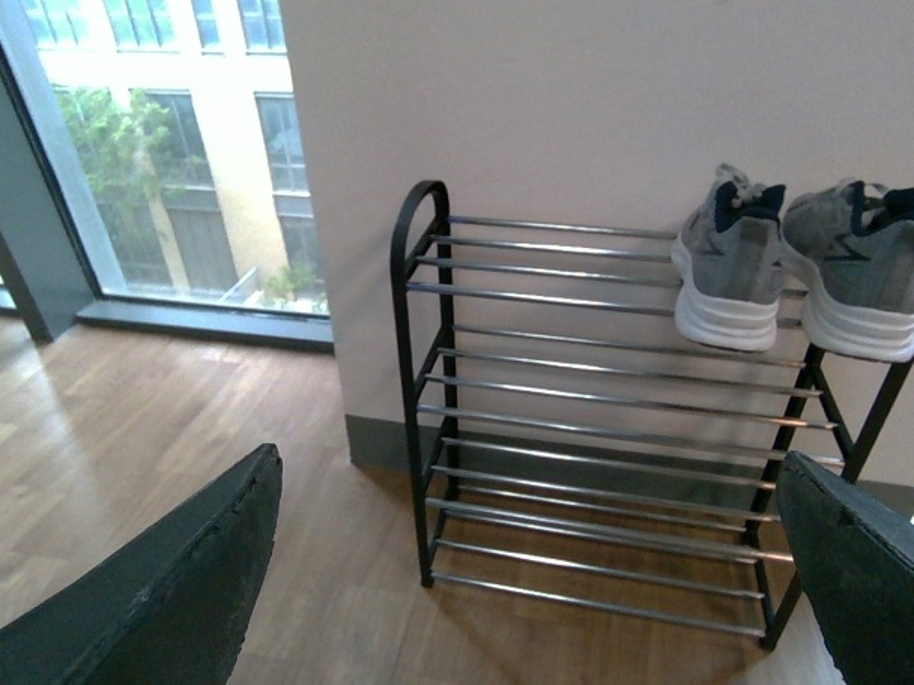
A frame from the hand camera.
1. In this wrist-cam shot, is the sneaker near (726,250) right of the fingers?
Options: Yes | No
Yes
2. If the gripper moves 670 millimetres in the direction it points, is it still short of the sneaker near (726,250), or not?
Options: No | Yes
No
